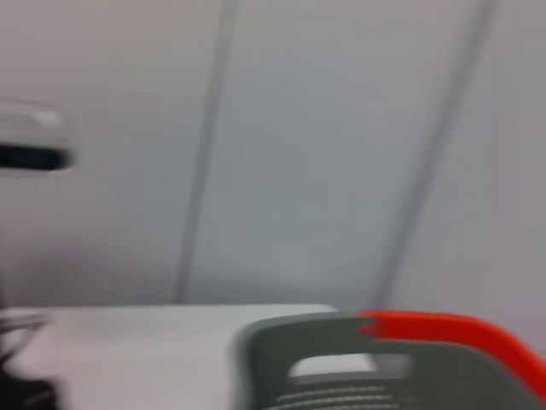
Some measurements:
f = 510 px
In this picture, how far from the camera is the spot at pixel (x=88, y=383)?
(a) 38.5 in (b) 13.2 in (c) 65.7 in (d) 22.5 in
(d)
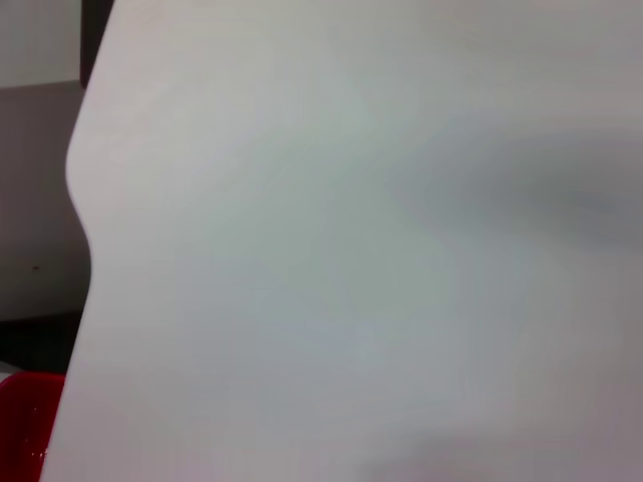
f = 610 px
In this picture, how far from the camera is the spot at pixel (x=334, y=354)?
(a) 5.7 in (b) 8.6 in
(b)
